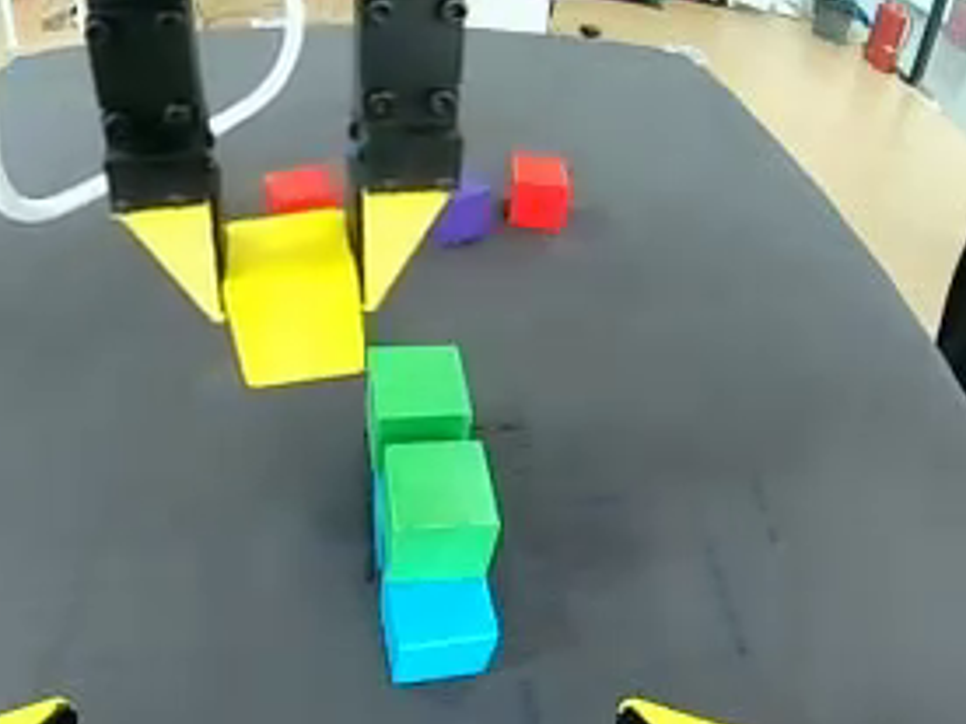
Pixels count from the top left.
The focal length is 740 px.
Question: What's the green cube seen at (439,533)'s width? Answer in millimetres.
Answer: It measures about 30 mm.

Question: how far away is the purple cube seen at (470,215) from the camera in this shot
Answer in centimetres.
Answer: About 36.7 cm from the camera.

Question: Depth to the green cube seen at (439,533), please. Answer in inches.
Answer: Somewhere near 7.9 in.

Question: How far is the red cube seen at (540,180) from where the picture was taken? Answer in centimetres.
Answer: I'd estimate 37.2 cm.

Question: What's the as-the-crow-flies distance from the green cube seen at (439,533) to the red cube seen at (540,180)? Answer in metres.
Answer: I get 0.252 m.

